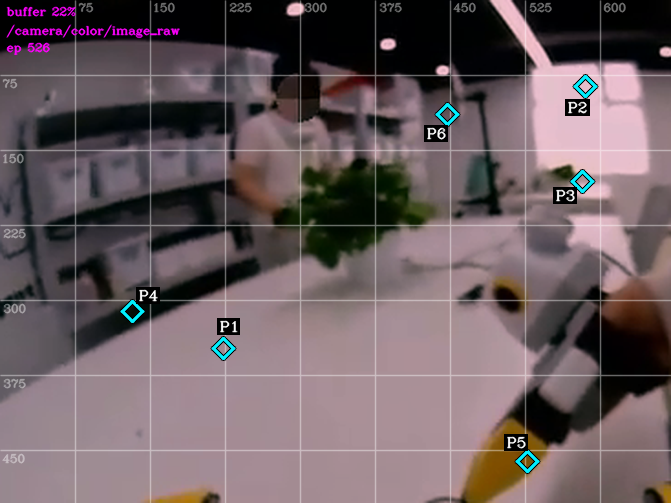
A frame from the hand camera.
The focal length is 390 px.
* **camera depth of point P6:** 521 cm
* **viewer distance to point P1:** 72 cm
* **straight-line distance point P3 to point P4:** 515 cm
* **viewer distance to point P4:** 245 cm
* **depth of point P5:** 15 cm
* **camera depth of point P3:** 433 cm
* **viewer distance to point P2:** 418 cm
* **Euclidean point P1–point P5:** 65 cm
